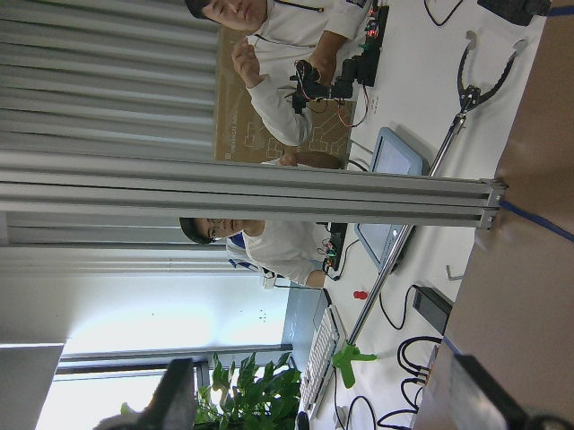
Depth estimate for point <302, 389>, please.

Somewhere near 1506 mm.

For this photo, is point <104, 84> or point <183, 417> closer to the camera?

Point <183, 417>.

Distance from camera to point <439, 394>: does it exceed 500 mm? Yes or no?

Yes

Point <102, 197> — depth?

About 431 mm.

